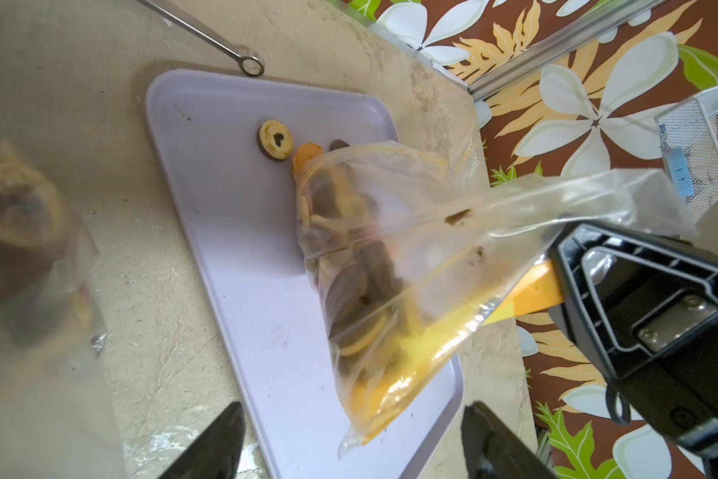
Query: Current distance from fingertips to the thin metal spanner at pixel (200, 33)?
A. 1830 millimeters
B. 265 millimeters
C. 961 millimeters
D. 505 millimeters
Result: B.
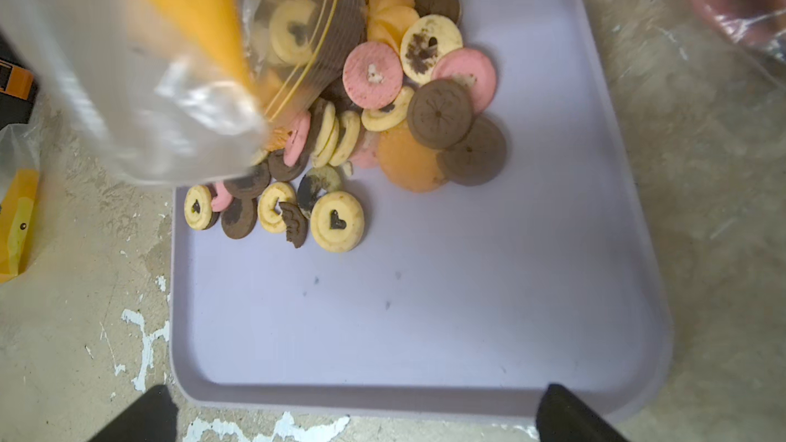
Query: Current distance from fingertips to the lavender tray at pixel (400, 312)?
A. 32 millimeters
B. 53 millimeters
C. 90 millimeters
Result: C.
